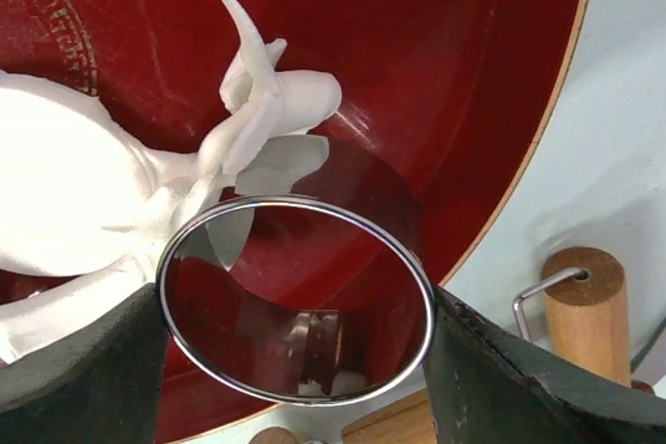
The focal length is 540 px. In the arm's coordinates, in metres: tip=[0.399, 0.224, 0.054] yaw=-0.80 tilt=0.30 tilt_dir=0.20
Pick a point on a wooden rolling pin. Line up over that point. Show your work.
Wooden rolling pin: pixel (388, 438)
Where the gripper would land: (282, 233)
Error right in the image ≈ 0.045 m
Error up in the image ≈ -0.113 m
Image right, in the arm's axes = (cos(yaw), sin(yaw)) = (cos(-0.80), sin(-0.80)) = (0.697, -0.717)
Image up, in the arm's axes = (-sin(yaw), cos(yaw)) = (0.717, 0.697)
Move = error right × image right + error up × image up = 0.045 × (0.697, -0.717) + (-0.113) × (0.717, 0.697) = (-0.050, -0.111) m
Target = tip + move = (0.399, 0.224) + (-0.050, -0.111) = (0.349, 0.113) m
Distance to move = √((-0.050)² + (-0.111)²) = 0.122 m
Already lined up (within 0.02 m)? 0.122 ≥ 0.02, so no
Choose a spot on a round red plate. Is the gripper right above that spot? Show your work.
Round red plate: pixel (435, 15)
Where the gripper would land: (282, 233)
Error right in the image ≈ 0.044 m
Error up in the image ≈ 0.065 m
Image right, in the arm's axes = (cos(yaw), sin(yaw)) = (cos(-0.80), sin(-0.80)) = (0.697, -0.717)
Image up, in the arm's axes = (-sin(yaw), cos(yaw)) = (0.717, 0.697)
Move = error right × image right + error up × image up = 0.044 × (0.697, -0.717) + 0.065 × (0.717, 0.697) = (0.077, 0.014) m
Target = tip + move = (0.399, 0.224) + (0.077, 0.014) = (0.476, 0.238) m
Distance to move = √(0.077² + 0.014²) = 0.078 m
Lined up (within 0.02 m)? 0.078 ≥ 0.02, so no
